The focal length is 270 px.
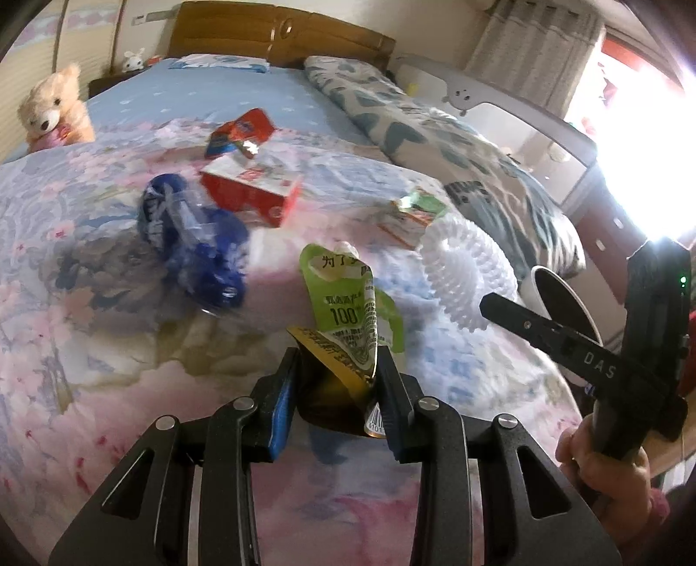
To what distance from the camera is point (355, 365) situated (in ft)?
0.328

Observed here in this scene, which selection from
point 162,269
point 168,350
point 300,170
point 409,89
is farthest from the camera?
point 409,89

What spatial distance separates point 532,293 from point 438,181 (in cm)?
27.1

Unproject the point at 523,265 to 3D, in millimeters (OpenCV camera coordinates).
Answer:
(375, -41, 436)

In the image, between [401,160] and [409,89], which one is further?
[409,89]

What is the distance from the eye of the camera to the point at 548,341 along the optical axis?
0.112m

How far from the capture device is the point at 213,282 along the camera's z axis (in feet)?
0.417

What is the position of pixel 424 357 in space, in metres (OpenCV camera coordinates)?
(0.063, 0.050, 0.177)

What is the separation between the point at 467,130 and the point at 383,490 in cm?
110.9

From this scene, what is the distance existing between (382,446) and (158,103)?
1064 mm

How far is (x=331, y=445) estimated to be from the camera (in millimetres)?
121

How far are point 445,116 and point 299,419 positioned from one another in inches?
49.39

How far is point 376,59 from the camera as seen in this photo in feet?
5.240

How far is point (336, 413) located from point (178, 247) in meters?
0.114

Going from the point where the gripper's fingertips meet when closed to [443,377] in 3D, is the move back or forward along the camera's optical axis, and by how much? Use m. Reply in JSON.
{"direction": "forward", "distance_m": 0.040}

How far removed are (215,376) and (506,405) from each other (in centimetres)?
21.2

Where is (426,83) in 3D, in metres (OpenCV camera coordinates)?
(0.602, -1.339, 1.327)

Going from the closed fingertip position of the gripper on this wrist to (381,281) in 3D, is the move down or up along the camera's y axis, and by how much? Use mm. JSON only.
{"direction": "up", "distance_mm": 38}

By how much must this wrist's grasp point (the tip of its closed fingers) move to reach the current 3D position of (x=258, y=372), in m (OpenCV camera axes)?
(-0.041, 0.012, 0.004)

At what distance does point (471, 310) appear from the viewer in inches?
6.71

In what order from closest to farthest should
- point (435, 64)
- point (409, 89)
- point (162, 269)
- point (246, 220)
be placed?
1. point (162, 269)
2. point (246, 220)
3. point (435, 64)
4. point (409, 89)

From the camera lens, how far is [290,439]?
0.117 m

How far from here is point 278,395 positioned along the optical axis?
0.260 ft

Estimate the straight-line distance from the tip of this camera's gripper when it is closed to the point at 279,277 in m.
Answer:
0.077

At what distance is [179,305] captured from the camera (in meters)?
0.144

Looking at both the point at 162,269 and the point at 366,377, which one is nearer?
the point at 366,377

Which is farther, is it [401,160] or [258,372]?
[401,160]
